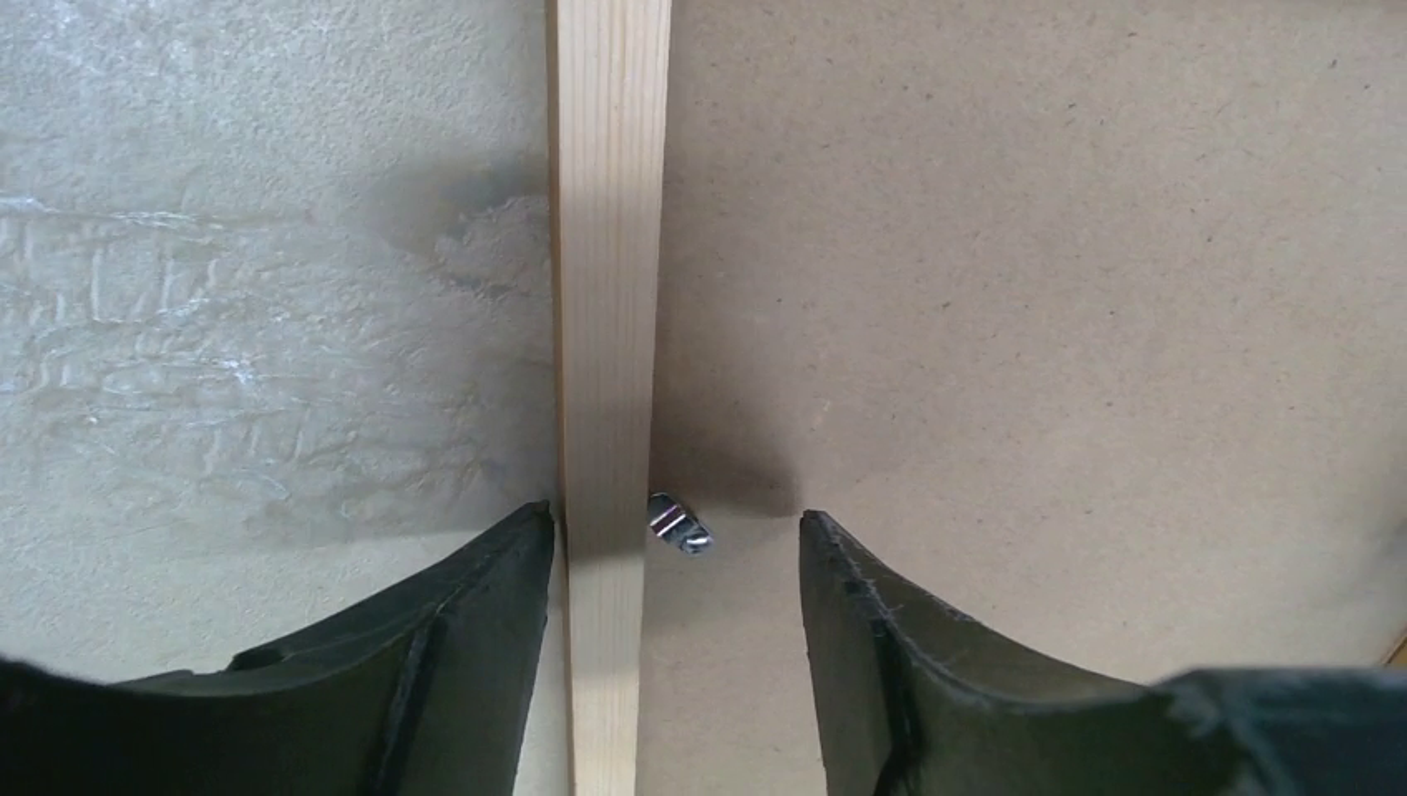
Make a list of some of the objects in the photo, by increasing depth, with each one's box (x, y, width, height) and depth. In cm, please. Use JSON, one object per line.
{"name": "wooden strip", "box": [548, 0, 122, 796], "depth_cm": 10.1}
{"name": "small metal screw", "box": [647, 493, 66, 63], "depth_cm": 15.3}

